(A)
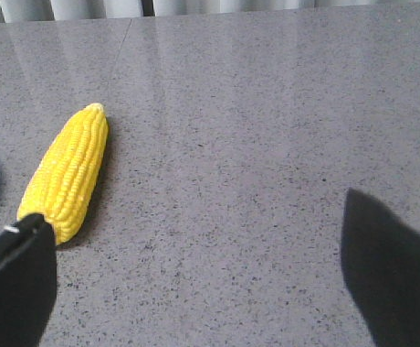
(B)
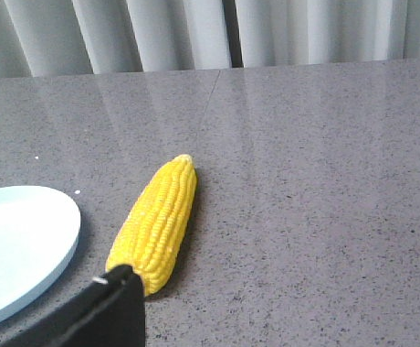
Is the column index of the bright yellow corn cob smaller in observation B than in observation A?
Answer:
no
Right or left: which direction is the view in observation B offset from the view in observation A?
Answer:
left
